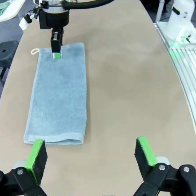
**how far is the blue towel at pixel column 60, row 95 from the spot at pixel column 21, row 179 in real life
Use inches. Just the number.**
15

**Tell me the distance from the camera to the blue towel at pixel column 60, row 95. Use inches. Just the number.**
18

**What distance separates the spot at pixel column 16, row 12 from the spot at pixel column 63, row 114? Use inches. Just the number.**
31

